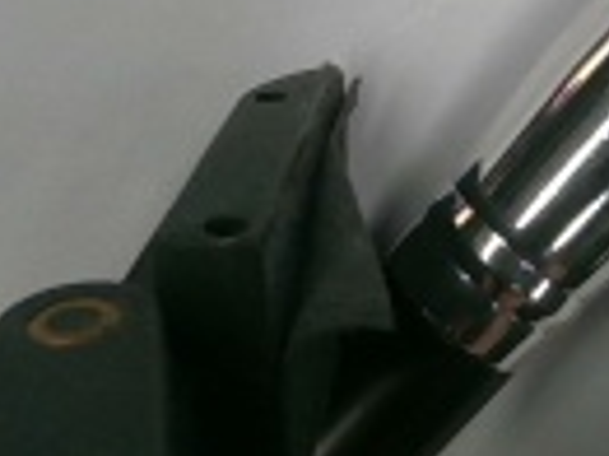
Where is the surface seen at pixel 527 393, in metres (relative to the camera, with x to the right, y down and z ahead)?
(0.025, 0.018, 0.113)

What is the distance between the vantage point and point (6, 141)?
0.385 ft

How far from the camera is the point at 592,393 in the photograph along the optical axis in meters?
0.112

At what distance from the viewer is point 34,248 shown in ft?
0.391

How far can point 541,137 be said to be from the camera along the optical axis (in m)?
0.084

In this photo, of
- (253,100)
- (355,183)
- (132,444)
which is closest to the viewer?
(132,444)

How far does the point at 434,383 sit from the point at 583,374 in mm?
28

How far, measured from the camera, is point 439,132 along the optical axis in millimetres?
109

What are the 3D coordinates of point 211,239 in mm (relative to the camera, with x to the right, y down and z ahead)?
(-6, 1, 70)

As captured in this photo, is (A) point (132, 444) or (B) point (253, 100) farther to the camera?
(B) point (253, 100)

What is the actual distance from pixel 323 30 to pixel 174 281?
46mm

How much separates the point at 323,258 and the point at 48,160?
4.7 cm

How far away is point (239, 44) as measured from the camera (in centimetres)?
11.1

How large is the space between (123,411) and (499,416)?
6.1 centimetres

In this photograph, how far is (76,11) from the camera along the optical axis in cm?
11.3

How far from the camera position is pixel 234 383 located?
0.237 ft

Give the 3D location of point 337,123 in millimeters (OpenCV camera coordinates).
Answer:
(4, -11, 103)

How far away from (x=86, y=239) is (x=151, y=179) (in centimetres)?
1.0

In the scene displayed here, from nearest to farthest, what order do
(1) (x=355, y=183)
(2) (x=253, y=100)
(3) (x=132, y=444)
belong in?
1. (3) (x=132, y=444)
2. (2) (x=253, y=100)
3. (1) (x=355, y=183)

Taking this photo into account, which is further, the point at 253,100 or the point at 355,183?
the point at 355,183

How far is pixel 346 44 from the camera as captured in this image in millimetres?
109
